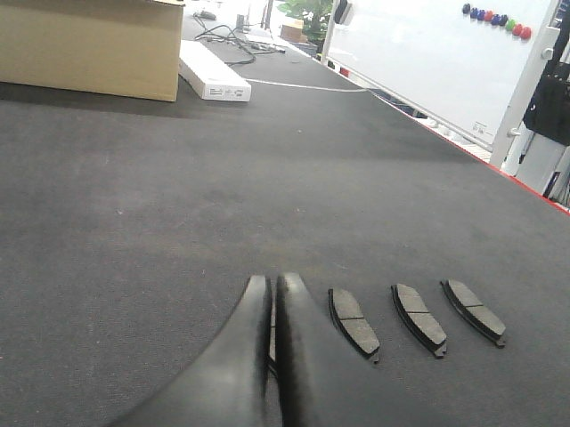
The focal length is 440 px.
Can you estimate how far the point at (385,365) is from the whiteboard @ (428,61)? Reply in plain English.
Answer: It comes to 120.4 centimetres.
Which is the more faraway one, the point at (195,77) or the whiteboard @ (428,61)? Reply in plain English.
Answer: I think the whiteboard @ (428,61).
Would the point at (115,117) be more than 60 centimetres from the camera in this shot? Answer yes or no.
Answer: yes
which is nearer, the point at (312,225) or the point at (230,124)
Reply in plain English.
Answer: I'd say the point at (312,225).
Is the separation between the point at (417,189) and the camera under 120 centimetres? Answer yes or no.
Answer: yes
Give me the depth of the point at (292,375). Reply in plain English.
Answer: The camera is 8.8 centimetres from the point at (292,375).
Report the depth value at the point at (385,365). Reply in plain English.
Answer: About 46.2 centimetres.
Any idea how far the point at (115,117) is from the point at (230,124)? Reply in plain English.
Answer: It's about 25.5 centimetres.
